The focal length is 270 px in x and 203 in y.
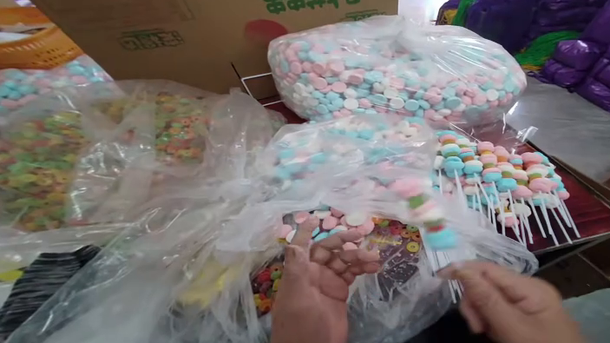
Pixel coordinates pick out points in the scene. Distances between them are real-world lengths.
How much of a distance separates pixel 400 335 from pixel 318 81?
51.9 cm

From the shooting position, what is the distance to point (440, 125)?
451mm

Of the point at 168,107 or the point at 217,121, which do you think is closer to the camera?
the point at 217,121

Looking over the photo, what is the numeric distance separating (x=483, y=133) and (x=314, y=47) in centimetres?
36.0

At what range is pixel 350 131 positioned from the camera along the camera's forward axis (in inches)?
17.51

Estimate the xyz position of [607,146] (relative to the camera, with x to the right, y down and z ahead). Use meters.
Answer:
(1.528, -0.162, 1.030)

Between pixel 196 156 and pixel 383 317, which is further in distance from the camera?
pixel 196 156

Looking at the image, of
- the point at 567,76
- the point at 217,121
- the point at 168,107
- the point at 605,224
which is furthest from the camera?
the point at 567,76

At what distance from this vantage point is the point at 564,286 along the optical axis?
526 mm

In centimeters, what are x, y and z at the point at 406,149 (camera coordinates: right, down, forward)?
(12.5, -3.6, 31.6)

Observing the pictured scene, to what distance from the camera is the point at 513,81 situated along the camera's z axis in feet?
1.39

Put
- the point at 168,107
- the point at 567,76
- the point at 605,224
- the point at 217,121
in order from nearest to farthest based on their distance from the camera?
the point at 605,224 < the point at 217,121 < the point at 168,107 < the point at 567,76

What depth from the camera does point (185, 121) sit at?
597 millimetres

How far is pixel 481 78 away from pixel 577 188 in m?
0.30

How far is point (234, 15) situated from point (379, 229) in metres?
0.61

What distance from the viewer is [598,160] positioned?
0.99 metres

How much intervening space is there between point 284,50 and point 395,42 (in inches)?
8.36

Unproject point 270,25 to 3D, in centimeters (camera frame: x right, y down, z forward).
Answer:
(-7.2, -43.7, 63.4)

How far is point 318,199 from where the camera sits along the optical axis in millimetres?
365

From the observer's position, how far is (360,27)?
537mm

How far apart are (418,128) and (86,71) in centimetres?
70.2

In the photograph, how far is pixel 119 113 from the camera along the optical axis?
2.258 feet
